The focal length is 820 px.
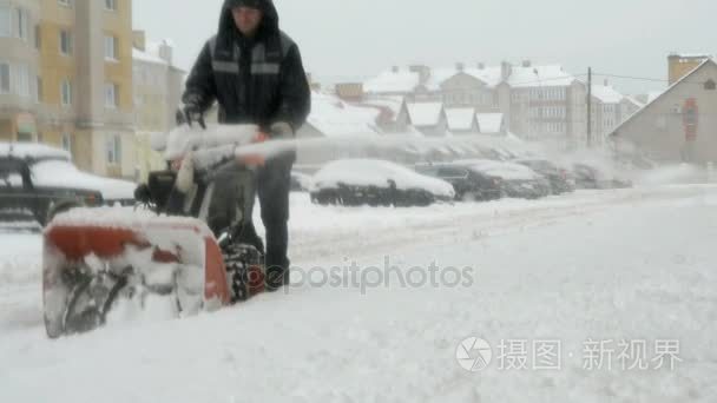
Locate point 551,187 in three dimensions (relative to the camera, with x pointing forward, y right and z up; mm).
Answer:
(26312, 6213, 437)

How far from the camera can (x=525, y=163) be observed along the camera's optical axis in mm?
25750

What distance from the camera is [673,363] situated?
3.30m

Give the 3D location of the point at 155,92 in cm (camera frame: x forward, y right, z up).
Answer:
(5600, -1395, 748)

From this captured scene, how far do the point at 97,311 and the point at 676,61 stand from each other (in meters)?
45.0

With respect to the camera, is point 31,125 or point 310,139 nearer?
point 310,139

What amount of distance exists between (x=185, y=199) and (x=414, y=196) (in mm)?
14981

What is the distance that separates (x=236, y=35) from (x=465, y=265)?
2.53m

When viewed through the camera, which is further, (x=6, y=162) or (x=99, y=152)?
(x=99, y=152)

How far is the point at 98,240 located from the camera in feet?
14.1

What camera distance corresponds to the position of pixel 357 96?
56.3 metres

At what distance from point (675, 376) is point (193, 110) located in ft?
9.70

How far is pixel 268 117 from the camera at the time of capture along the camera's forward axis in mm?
5047

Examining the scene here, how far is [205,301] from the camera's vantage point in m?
4.12

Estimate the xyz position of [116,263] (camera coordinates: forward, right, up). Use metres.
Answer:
(4.30, -1.28, -0.33)

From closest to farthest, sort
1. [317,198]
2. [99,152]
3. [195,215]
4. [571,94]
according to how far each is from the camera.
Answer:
1. [195,215]
2. [317,198]
3. [99,152]
4. [571,94]

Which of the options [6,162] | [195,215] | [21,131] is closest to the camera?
[195,215]

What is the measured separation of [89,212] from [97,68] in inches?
1534

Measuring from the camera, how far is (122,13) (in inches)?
1666

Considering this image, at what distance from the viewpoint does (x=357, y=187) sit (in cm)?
1938

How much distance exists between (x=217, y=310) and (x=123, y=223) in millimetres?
661

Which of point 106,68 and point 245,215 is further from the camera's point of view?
point 106,68

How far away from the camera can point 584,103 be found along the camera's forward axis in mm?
53625
